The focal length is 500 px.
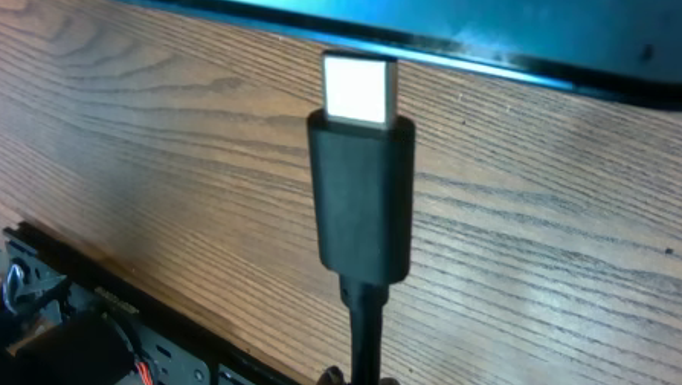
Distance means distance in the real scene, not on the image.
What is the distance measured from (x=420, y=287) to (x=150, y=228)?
21.6 cm

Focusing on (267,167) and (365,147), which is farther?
(267,167)

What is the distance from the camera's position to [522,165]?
0.218 m

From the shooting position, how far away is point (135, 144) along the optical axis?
0.352 metres

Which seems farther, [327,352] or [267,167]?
[327,352]

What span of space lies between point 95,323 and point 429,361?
25.4 centimetres

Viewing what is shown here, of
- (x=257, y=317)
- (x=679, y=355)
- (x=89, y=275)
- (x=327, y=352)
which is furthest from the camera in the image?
(x=89, y=275)

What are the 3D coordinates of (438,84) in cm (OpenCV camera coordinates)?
(4.5, -4.9, 22.6)

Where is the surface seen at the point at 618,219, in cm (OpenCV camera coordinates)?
(11.9, 1.1, 20.4)

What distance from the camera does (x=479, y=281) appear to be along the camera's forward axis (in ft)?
0.820

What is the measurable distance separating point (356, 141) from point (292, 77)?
204 mm

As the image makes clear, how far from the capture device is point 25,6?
359 millimetres

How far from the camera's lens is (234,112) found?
29.5 centimetres

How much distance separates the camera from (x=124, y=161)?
14.33 inches

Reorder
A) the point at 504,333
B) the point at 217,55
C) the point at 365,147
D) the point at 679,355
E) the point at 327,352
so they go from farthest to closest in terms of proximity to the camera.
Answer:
the point at 327,352 → the point at 217,55 → the point at 504,333 → the point at 679,355 → the point at 365,147

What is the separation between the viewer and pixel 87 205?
41.0 centimetres

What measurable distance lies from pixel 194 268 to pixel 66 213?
144mm

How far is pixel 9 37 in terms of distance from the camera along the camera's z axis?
38.1cm

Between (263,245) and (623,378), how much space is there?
0.217 meters

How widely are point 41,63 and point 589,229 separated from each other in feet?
1.242

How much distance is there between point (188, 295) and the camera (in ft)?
1.259

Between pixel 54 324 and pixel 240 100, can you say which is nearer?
pixel 240 100

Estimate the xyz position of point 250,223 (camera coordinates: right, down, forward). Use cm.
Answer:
(-5.7, 2.0, 32.1)
